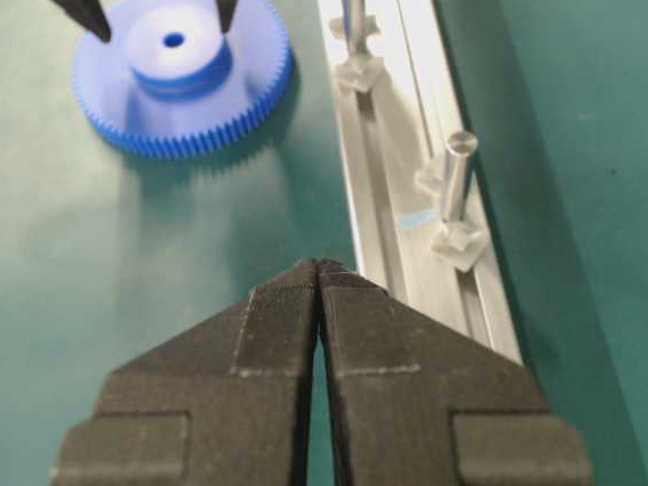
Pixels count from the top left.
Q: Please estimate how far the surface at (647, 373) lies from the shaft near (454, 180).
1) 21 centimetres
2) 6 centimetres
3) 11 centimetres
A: 3) 11 centimetres
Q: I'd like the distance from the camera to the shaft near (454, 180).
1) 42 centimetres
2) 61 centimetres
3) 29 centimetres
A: 3) 29 centimetres
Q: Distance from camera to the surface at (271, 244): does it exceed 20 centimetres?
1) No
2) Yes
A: 2) Yes
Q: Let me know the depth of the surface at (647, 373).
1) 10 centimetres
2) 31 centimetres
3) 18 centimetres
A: 2) 31 centimetres
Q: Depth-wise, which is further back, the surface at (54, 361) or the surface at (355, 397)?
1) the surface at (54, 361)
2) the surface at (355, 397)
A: 1) the surface at (54, 361)
